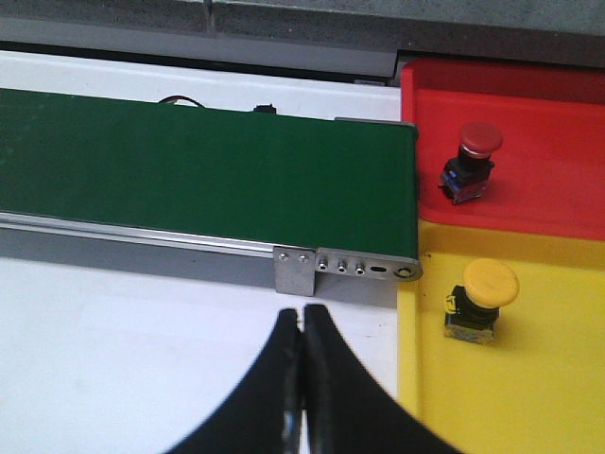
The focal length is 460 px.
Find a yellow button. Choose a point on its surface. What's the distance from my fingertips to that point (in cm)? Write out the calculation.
Where the fingertips would meet: at (311, 343), depth ≈ 11.7 cm
Yellow button: at (484, 296), depth ≈ 32.2 cm
Ahead = object depth − fingertip depth = 32.2 − 11.7 = 20.5 cm
Right of the fingertips ≈ 12.4 cm
Down from the fingertips ≈ 2.3 cm
Straight-line distance = √(ahead² + right² + down²) = √(20.5² + 12.4² + 2.3²) = 24.1 cm
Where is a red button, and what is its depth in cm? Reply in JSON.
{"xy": [473, 156], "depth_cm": 41.8}
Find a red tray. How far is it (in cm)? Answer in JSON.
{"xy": [558, 202], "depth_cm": 46.4}
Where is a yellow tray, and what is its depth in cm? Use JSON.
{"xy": [548, 388], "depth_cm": 35.3}
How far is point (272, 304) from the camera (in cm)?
39.9
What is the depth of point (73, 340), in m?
0.377
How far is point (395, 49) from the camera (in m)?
0.539
